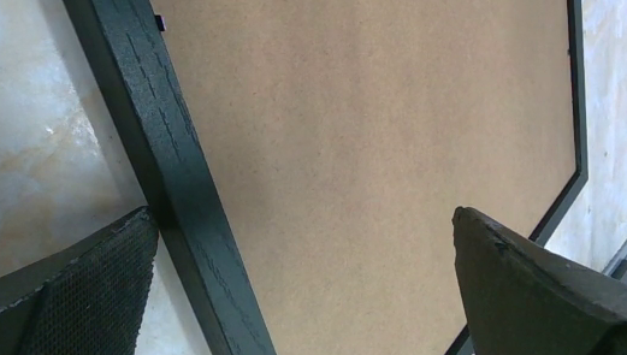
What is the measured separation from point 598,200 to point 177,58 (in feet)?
1.554

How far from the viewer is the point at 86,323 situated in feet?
0.338

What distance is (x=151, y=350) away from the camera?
16.0 centimetres

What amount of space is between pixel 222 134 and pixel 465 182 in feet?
0.543

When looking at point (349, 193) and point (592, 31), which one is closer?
point (349, 193)

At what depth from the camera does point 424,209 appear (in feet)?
0.843

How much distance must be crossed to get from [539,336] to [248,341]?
109 millimetres

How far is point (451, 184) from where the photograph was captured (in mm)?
274

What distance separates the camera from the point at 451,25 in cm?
25.3

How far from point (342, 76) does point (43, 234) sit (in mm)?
118

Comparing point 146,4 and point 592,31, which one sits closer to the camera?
point 146,4

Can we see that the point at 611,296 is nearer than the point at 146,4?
Yes

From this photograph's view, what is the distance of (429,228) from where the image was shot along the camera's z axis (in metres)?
0.263

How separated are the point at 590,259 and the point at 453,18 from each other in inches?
13.99

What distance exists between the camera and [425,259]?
265mm

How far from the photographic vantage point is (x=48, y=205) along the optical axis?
131 mm

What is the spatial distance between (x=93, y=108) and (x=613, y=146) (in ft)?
1.707

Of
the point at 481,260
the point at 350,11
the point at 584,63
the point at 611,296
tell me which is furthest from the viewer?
the point at 584,63

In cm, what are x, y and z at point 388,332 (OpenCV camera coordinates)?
(3.5, 7.3, 24.8)

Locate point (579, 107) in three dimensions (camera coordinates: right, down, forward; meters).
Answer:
(0.204, -0.054, 0.399)

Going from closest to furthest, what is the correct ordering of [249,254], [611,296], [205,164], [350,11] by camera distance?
1. [611,296]
2. [205,164]
3. [249,254]
4. [350,11]

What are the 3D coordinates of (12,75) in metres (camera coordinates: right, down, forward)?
(-0.072, -0.024, 0.120)

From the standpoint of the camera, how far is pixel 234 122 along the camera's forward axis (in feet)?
0.541
